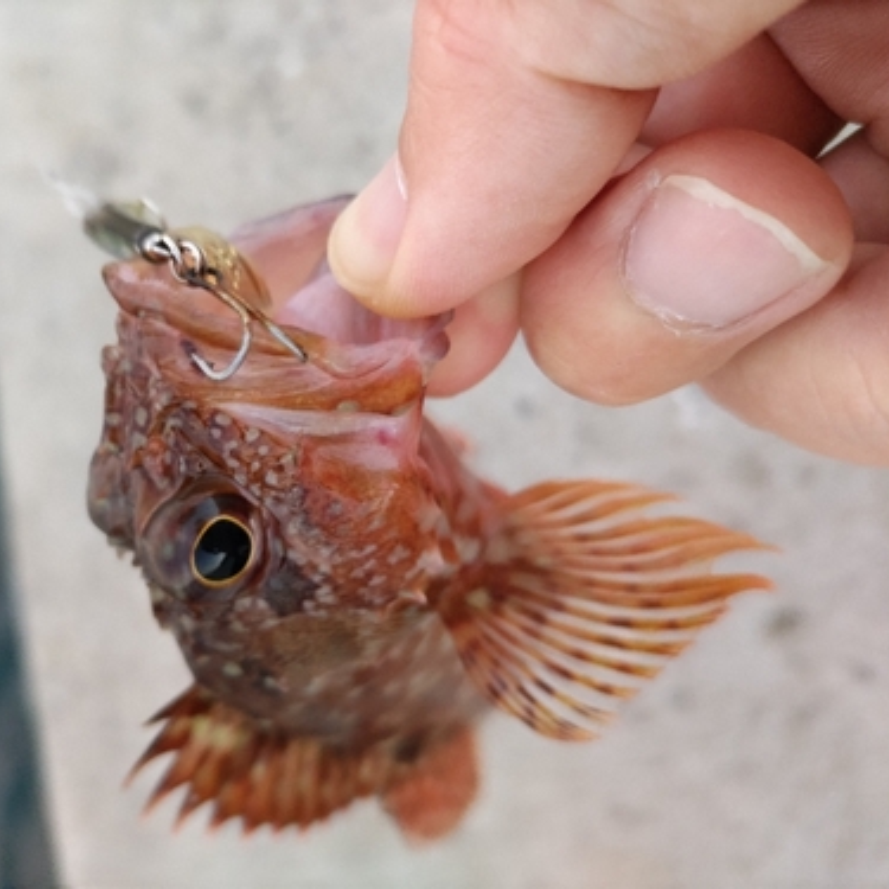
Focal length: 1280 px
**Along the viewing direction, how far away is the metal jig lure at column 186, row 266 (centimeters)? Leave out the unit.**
9.7

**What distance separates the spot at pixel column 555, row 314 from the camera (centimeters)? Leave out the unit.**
10.8

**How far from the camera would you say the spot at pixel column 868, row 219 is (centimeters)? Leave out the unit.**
11.9

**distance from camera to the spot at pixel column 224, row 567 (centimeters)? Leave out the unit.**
10.0

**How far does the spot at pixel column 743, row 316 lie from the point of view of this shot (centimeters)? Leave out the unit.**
10.2

